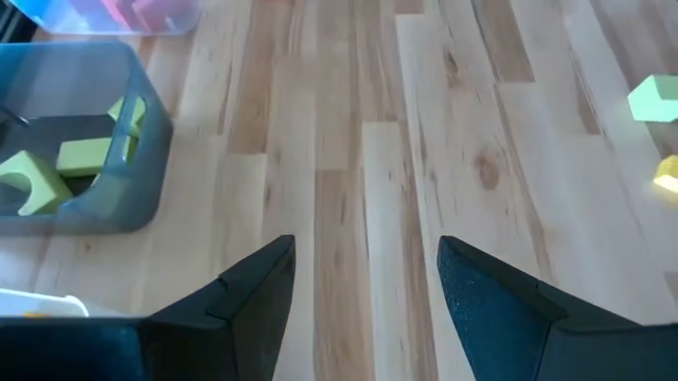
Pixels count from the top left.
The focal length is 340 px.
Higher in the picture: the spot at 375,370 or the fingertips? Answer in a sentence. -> The fingertips are higher in the picture.
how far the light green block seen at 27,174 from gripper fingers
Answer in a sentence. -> The gap from the gripper tips to the light green block seen at 27,174 is around 31.4 centimetres.
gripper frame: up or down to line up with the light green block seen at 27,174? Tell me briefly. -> You'd move down.
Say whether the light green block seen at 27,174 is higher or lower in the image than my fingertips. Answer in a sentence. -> The light green block seen at 27,174 is higher in the image.
